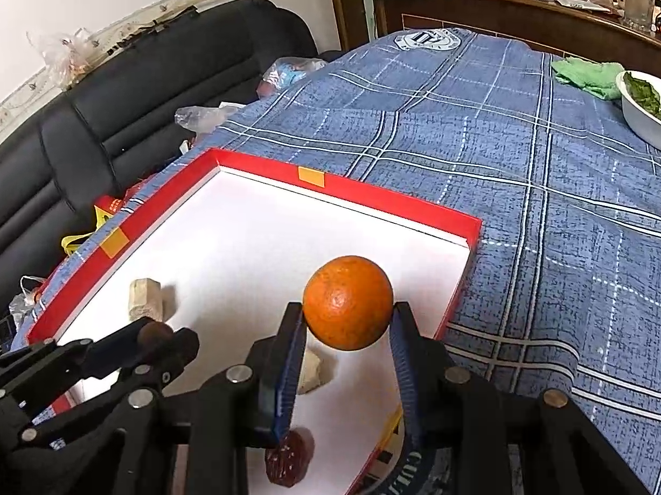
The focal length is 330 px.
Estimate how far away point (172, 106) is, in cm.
88.7
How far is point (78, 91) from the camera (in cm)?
71.3
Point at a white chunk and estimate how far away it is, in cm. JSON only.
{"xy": [144, 298], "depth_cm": 17.8}
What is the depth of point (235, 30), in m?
0.94
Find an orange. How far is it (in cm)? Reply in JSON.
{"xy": [347, 303], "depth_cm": 9.9}
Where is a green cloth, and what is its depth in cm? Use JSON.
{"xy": [596, 77], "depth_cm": 34.9}
